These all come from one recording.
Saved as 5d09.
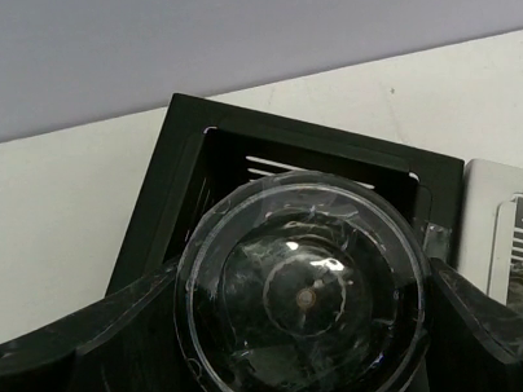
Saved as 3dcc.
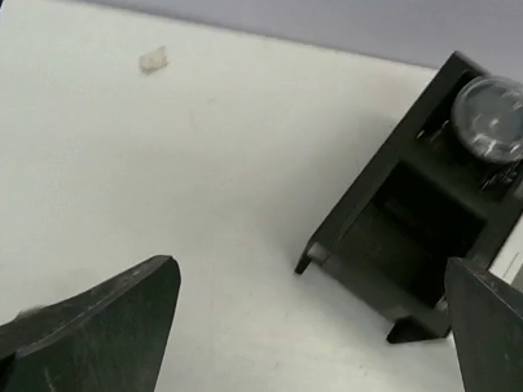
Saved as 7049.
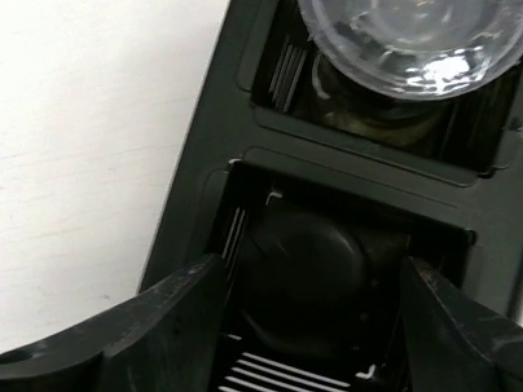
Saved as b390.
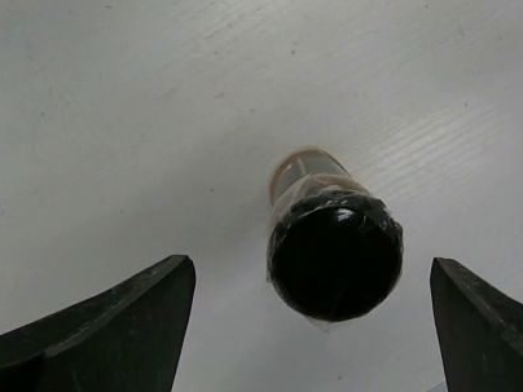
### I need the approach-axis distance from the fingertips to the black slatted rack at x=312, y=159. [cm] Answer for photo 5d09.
Looks like 4.7 cm.

